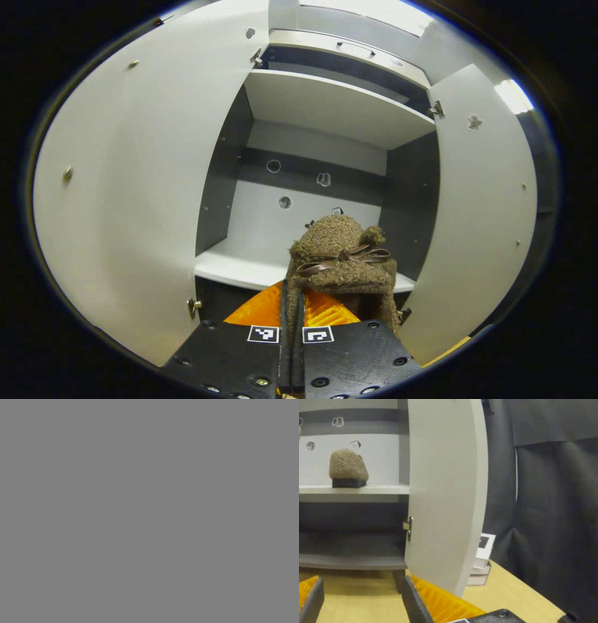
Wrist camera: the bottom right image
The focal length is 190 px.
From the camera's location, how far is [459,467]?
0.208 metres

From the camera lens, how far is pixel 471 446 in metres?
0.182

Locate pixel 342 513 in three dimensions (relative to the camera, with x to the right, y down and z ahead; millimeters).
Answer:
(-363, 14, 574)

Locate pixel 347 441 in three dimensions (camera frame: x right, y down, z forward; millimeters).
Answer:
(-333, -285, 542)

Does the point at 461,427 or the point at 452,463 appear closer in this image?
the point at 461,427

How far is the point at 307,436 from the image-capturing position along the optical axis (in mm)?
477

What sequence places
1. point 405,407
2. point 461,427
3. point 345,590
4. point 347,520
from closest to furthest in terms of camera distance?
point 461,427
point 345,590
point 405,407
point 347,520

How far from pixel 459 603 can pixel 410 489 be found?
31.6 centimetres

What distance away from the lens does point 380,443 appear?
0.592 m

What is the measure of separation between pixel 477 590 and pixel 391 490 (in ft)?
1.378

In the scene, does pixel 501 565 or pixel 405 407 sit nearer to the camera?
pixel 405 407

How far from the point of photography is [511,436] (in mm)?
1042

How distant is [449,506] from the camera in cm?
23.6

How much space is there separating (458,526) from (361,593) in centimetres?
38.0

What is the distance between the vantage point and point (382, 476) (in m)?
0.624

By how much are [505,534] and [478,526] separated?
107.3cm

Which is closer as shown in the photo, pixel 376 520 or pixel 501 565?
pixel 376 520

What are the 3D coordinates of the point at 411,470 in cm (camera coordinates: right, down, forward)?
(-7.4, -9.6, 37.8)

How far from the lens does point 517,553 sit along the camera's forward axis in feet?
3.832

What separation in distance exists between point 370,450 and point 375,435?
0.226 ft

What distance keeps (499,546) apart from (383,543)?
2.909 ft

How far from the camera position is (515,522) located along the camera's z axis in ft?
3.844

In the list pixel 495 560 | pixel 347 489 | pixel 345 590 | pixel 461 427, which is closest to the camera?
pixel 461 427
